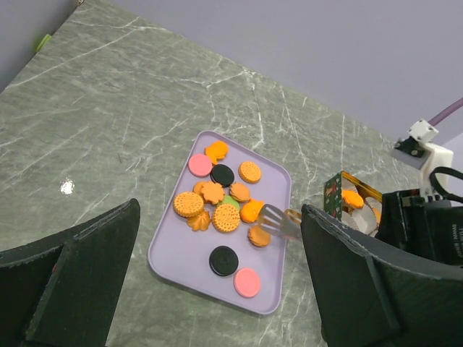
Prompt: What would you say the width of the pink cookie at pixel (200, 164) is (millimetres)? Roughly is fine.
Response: 44

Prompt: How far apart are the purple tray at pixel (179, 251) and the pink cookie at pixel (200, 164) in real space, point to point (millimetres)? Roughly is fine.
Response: 165

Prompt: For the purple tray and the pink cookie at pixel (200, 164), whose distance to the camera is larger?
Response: pink cookie

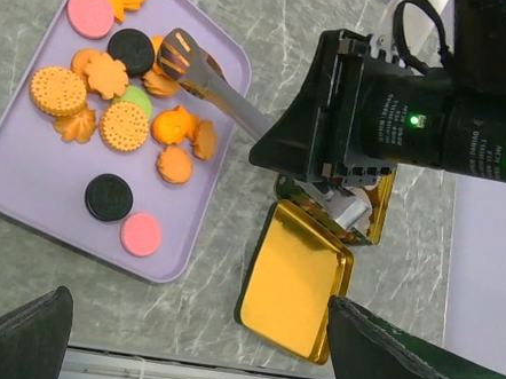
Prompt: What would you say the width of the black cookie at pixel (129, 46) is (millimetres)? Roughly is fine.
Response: 46

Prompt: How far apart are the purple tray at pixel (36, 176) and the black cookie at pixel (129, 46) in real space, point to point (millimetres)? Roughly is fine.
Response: 161

